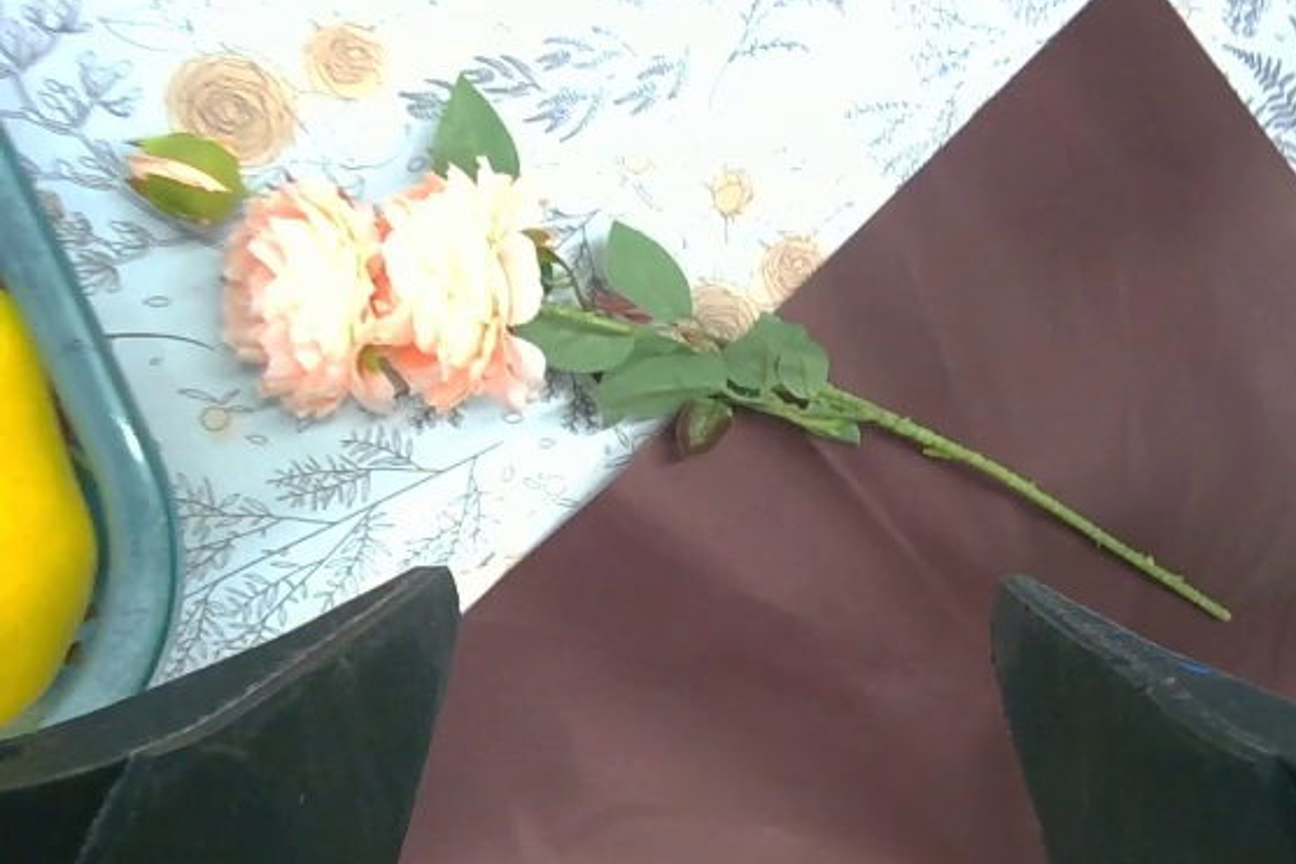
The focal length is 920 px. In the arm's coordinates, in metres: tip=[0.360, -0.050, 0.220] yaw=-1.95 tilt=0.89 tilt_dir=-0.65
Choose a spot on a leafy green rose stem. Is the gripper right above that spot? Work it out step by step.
Leafy green rose stem: at (842, 404)
Where the gripper would land: (556, 512)
Error right in the image ≈ 0.106 m
Error up in the image ≈ 0.041 m
Image right, in the arm's axes = (cos(yaw), sin(yaw)) = (cos(-1.95), sin(-1.95)) = (-0.370, -0.929)
Image up, in the arm's axes = (-sin(yaw), cos(yaw)) = (0.929, -0.370)
Move = error right × image right + error up × image up = 0.106 × (-0.370, -0.929) + 0.041 × (0.929, -0.370) = (-0.001, -0.114) m
Goal = tip + move = (0.360, -0.050) + (-0.001, -0.114) = (0.359, -0.164) m
Distance to move = √((-0.001)² + (-0.114)²) = 0.114 m
Lined up (within 0.02 m)? 0.114 ≥ 0.02, so no
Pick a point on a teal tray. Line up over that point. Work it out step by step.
Teal tray: at (136, 590)
Where the gripper would land: (556, 512)
Error right in the image ≈ -0.118 m
Error up in the image ≈ -0.012 m
Image right, in the arm's axes = (cos(yaw), sin(yaw)) = (cos(-1.95), sin(-1.95)) = (-0.370, -0.929)
Image up, in the arm's axes = (-sin(yaw), cos(yaw)) = (0.929, -0.370)
Move = error right × image right + error up × image up = -0.118 × (-0.370, -0.929) + (-0.012) × (0.929, -0.370) = (0.033, 0.114) m
Goal = tip + move = (0.360, -0.050) + (0.033, 0.114) = (0.393, 0.064) m
Distance to move = √(0.033² + 0.114²) = 0.119 m
Already lined up (within 0.02 m)? 0.119 ≥ 0.02, so no
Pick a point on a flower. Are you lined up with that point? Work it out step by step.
Flower: at (304, 310)
Where the gripper would land: (556, 512)
Error right in the image ≈ -0.080 m
Error up in the image ≈ 0.063 m
Image right, in the arm's axes = (cos(yaw), sin(yaw)) = (cos(-1.95), sin(-1.95)) = (-0.370, -0.929)
Image up, in the arm's axes = (-sin(yaw), cos(yaw)) = (0.929, -0.370)
Move = error right × image right + error up × image up = -0.080 × (-0.370, -0.929) + 0.063 × (0.929, -0.370) = (0.088, 0.051) m
Goal = tip + move = (0.360, -0.050) + (0.088, 0.051) = (0.448, 0.001) m
Distance to move = √(0.088² + 0.051²) = 0.102 m
Lined up (within 0.02 m)? 0.102 ≥ 0.02, so no
